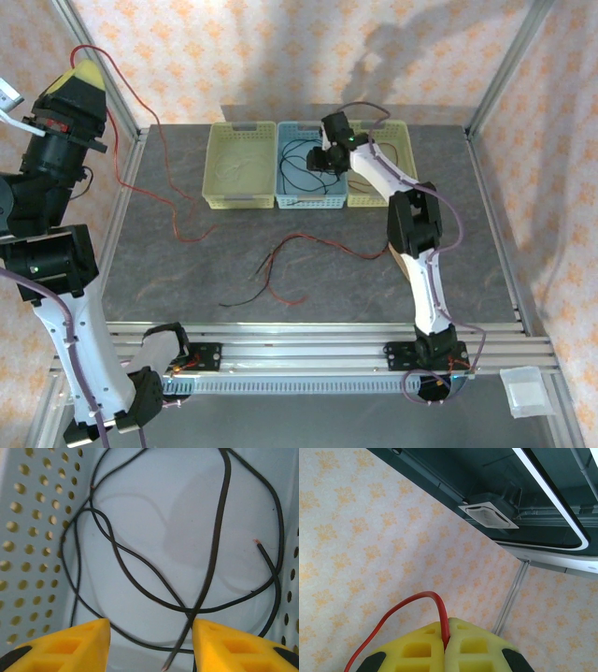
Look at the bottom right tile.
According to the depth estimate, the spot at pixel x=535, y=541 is 3.50 meters from the camera.
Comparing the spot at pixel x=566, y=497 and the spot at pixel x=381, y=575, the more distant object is the spot at pixel x=566, y=497.
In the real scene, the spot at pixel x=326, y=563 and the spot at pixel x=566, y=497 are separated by 3.08 meters, point to point.
